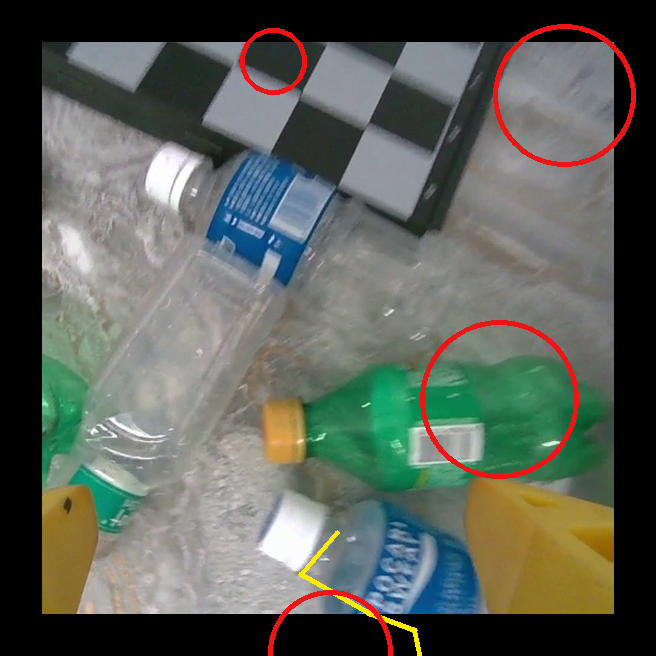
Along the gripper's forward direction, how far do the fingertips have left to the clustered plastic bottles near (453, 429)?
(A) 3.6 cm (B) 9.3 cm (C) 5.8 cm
(B)
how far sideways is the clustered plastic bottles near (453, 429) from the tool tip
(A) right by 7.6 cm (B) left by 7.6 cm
(A)
